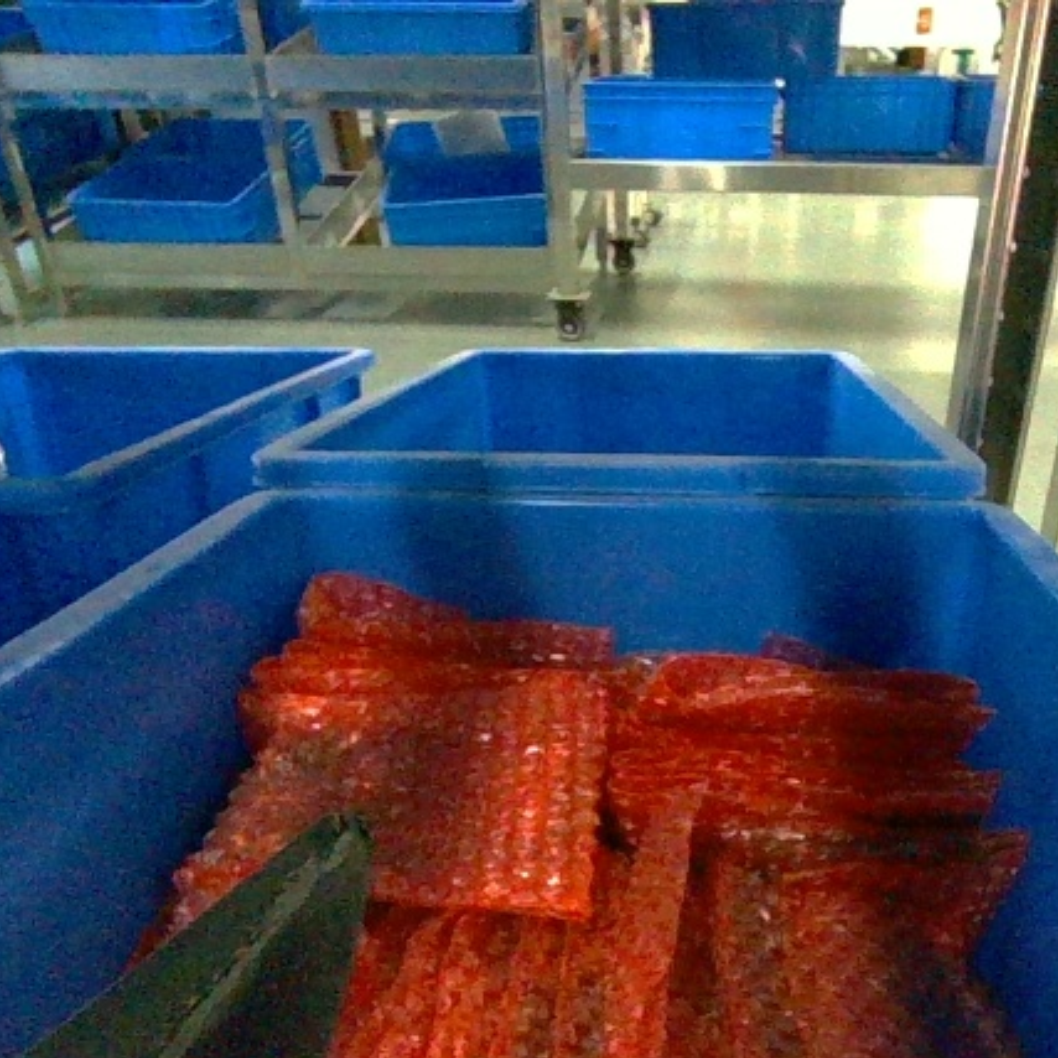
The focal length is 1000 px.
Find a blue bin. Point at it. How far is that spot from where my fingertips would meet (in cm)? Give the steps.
Where the fingertips would meet: at (760, 841), depth ~ 10.1 cm
Blue bin: at (553, 422), depth ~ 90.0 cm
Ahead = object depth - fingertip depth = 90.0 - 10.1 = 79.9 cm
Right of the fingertips ~ -11.5 cm
Down from the fingertips ~ -19.7 cm
Total distance = sqrt(ahead**2 + right**2 + down**2) = sqrt(79.9**2 + (-11.5)**2 + (-19.7)**2) = 83.1 cm
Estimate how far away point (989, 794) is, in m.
0.38
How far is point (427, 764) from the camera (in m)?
0.36
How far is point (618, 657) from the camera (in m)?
0.45
